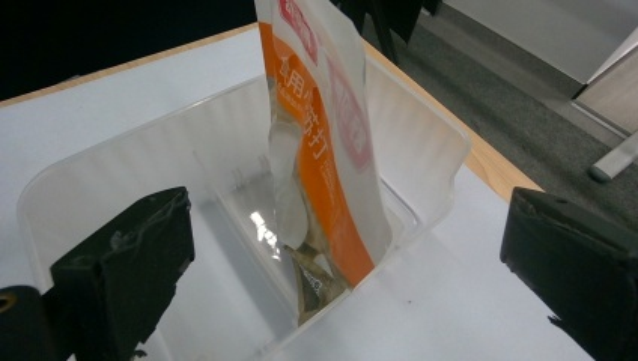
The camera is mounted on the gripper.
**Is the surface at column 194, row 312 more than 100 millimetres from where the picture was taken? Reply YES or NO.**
YES

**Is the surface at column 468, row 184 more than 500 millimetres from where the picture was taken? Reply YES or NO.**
NO

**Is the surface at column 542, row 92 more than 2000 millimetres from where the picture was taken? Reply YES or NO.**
NO

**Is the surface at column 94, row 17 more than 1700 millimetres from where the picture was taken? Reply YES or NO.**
NO

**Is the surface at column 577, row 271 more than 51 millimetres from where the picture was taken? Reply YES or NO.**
YES

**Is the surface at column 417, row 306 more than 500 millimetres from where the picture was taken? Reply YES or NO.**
NO

